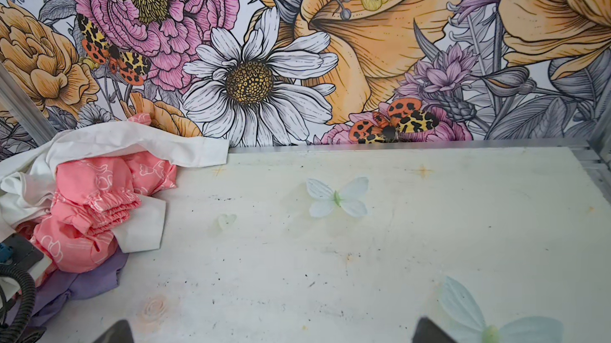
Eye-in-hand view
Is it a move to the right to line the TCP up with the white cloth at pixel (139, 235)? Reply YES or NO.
NO
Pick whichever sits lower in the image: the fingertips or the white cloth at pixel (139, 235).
The fingertips are lower in the image.
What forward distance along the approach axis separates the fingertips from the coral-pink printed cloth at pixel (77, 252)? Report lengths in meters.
Estimated 0.249 meters.
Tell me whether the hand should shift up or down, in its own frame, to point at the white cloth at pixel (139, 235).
In the gripper's own frame, the vertical direction toward the white cloth at pixel (139, 235) is down.
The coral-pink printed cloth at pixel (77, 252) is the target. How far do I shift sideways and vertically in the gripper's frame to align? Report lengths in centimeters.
It's 27.1 centimeters to the left and 18.3 centimeters down.
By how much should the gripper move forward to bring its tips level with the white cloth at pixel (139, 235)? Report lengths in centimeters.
31.3 centimeters.
